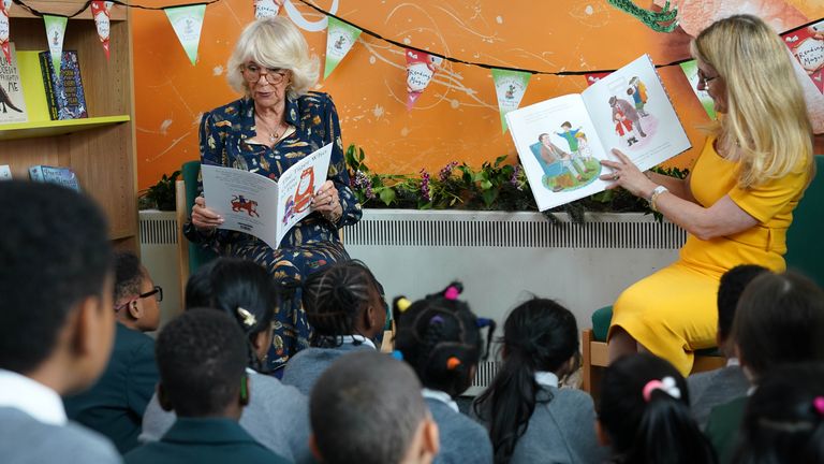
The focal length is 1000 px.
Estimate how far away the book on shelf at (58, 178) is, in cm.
343.6
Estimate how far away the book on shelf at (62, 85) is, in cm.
346.3
